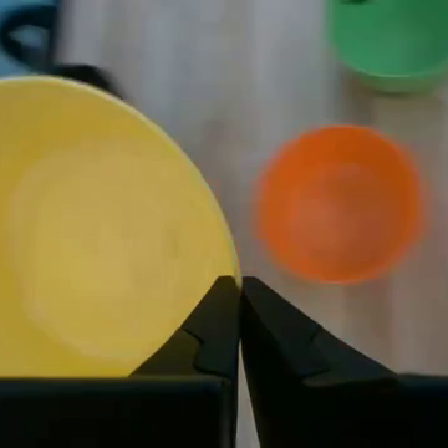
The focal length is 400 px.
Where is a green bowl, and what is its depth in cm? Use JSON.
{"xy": [403, 39], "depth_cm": 34.5}
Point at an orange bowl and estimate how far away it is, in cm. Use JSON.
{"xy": [340, 186], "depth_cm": 33.9}
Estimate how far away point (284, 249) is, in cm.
33.5
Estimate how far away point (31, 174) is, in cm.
15.5
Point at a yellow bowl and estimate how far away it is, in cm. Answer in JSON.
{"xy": [55, 243], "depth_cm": 16.4}
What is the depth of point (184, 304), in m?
0.15
